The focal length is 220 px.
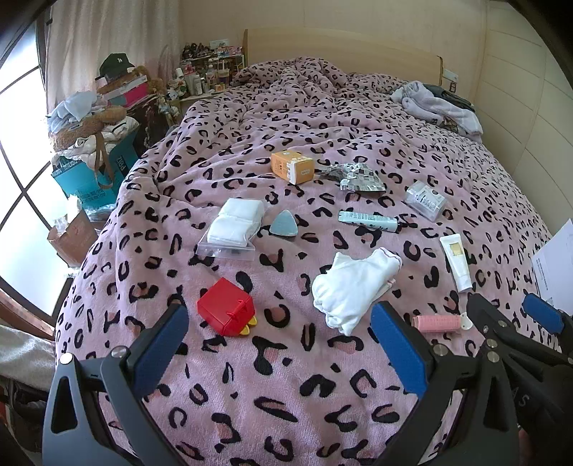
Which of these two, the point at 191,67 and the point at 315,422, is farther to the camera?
the point at 191,67

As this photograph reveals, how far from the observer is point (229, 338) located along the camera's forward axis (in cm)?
24.9

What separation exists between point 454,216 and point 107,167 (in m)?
1.142

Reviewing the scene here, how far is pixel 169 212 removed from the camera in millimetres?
366

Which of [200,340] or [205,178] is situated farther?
[205,178]

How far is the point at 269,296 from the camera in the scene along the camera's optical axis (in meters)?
0.286

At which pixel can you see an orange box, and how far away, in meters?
[292,167], 0.392 meters

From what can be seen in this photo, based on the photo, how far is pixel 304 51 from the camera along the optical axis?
1.234 m

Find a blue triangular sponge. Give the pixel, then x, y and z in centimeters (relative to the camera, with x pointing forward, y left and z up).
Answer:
(285, 224), at (33.7, -0.8, 2.2)

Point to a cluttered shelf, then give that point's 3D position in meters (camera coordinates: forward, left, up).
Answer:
[208,72], at (1.281, 0.558, 1.295)

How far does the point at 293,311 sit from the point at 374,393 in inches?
6.05

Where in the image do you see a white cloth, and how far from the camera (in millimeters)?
(353, 290), 245 millimeters

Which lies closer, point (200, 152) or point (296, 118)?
point (200, 152)

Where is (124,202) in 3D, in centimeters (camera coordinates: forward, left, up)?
(34.3, 30.0, 7.0)

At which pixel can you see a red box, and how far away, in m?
[225, 310], 0.239 m

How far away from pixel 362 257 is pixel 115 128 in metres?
1.004

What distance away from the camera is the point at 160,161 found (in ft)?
1.734

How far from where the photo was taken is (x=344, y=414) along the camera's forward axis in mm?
185

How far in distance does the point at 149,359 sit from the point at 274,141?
0.551 m

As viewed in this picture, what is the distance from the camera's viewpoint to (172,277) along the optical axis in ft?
0.954

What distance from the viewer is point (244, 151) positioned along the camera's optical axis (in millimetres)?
495

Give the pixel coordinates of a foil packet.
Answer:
[358,176]

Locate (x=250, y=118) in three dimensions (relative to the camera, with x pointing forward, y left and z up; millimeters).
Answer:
(700, 106, 431)
